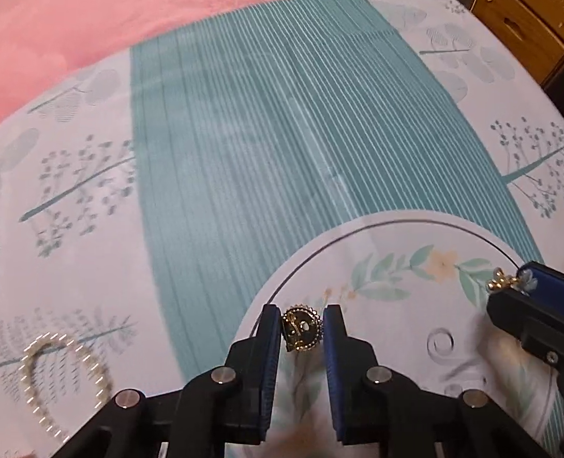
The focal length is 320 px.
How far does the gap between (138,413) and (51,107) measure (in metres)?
0.277

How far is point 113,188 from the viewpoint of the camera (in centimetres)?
18.3

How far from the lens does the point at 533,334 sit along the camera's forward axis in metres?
0.083

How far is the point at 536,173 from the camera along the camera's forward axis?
0.180m

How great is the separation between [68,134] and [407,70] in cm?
27.1

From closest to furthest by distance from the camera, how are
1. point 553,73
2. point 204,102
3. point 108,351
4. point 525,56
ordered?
point 108,351 → point 204,102 → point 553,73 → point 525,56

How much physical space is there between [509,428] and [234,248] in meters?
0.147

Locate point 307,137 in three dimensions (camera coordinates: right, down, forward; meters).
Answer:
(0.015, -0.057, 0.191)

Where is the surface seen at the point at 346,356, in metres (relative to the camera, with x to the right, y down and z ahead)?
(0.018, 0.037, 0.086)

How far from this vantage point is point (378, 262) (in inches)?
6.44

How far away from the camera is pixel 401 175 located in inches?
7.13

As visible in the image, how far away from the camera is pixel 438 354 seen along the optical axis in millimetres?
146

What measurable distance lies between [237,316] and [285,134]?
0.367ft

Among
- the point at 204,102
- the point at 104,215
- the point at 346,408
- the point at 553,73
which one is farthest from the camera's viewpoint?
the point at 553,73

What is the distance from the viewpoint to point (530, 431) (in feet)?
0.400

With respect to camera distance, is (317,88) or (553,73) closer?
(317,88)

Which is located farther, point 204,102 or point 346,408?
point 204,102

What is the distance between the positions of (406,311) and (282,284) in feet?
0.220

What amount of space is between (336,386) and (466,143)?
18.9 cm

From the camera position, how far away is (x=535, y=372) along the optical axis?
0.444 ft

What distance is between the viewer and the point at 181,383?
14.5cm

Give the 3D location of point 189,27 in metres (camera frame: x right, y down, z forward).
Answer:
(-0.086, -0.180, 0.235)
